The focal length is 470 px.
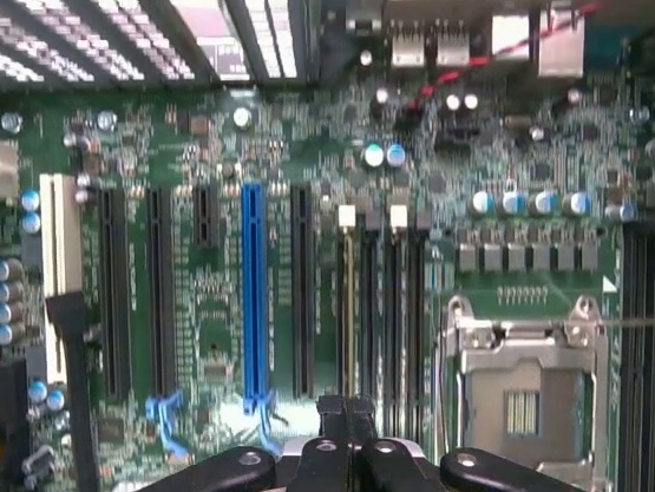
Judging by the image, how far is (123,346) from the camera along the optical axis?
20.2cm

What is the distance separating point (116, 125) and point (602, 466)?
264 mm

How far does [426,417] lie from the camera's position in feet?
0.68

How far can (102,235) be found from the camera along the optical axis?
0.20m

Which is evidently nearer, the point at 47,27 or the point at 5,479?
the point at 47,27

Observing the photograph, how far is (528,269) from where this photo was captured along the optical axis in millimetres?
204

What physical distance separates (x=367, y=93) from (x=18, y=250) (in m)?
0.17

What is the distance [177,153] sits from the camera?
0.20 m

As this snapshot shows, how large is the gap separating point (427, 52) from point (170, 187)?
0.12m

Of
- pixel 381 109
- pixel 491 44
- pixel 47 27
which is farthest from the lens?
pixel 381 109

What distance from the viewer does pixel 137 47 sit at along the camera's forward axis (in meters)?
0.16

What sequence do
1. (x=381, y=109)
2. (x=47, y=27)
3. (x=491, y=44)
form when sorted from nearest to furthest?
(x=47, y=27) < (x=491, y=44) < (x=381, y=109)

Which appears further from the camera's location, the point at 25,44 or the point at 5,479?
the point at 5,479

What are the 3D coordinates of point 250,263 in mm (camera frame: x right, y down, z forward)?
(-33, 8, 198)

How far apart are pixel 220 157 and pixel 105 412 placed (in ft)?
0.41

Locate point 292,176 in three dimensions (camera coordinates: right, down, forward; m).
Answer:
(-0.016, -0.030, 0.204)

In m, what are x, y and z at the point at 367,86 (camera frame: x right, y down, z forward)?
(0.017, -0.069, 0.203)

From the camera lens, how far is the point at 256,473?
8.7 cm

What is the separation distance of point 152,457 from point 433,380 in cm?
13.1

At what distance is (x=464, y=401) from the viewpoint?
0.674 feet

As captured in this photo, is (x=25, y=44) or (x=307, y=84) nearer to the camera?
(x=25, y=44)

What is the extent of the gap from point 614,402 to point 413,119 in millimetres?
155

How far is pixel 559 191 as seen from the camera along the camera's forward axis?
8.12 inches
